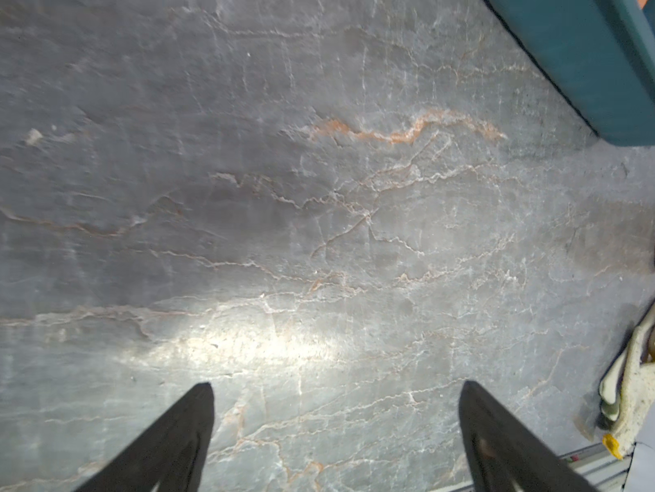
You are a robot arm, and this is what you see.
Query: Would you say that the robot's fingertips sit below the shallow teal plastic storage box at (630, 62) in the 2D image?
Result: Yes.
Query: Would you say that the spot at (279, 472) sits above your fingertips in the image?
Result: No.
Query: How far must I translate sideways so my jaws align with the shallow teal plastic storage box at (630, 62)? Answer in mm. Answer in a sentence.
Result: The sideways correction needed to align the end effector with the shallow teal plastic storage box at (630, 62) is 201 millimeters right.
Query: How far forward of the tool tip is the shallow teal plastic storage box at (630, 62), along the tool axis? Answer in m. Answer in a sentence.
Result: The axial distance from the jaws to the shallow teal plastic storage box at (630, 62) is 0.150 meters.
